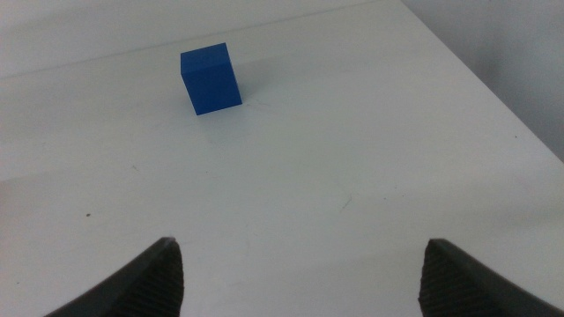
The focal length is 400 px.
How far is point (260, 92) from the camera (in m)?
0.45
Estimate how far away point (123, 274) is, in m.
0.09
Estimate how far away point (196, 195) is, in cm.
33.3
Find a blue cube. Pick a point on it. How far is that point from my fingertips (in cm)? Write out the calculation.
Where the fingertips would meet: at (300, 267), depth ≈ 11.9 cm
Blue cube: at (210, 78), depth ≈ 41.1 cm
Ahead = object depth - fingertip depth = 41.1 - 11.9 = 29.2 cm
Right of the fingertips ≈ -7.5 cm
Down from the fingertips ≈ -11.7 cm
Straight-line distance = √(ahead² + right² + down²) = √(29.2² + (-7.5)² + (-11.7)²) = 32.3 cm
